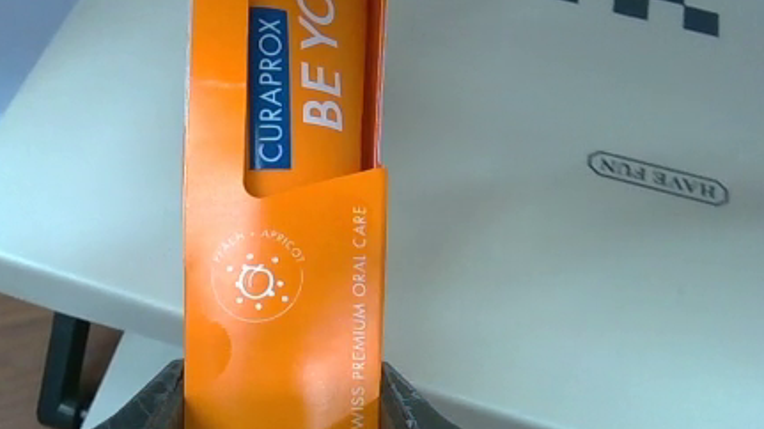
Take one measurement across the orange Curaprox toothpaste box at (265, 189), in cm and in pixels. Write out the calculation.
Actual span ≈ 3.6 cm
Edges: (186, 188), (386, 192)
Span in the image = √((386 − 186)² + (192 − 188)²) = 200 px
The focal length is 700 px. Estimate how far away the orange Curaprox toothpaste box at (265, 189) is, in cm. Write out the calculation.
Distance = focal length × actual span ÷ span in the image = 700 × 3.6 ÷ 200 = 12.6 cm
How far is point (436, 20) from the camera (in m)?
0.233
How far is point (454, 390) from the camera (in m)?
0.170
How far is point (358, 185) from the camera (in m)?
0.126
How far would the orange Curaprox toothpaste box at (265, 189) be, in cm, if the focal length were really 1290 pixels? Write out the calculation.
Distance = focal length × actual span ÷ span in the image = 1290 × 3.6 ÷ 200 = 23.2 cm
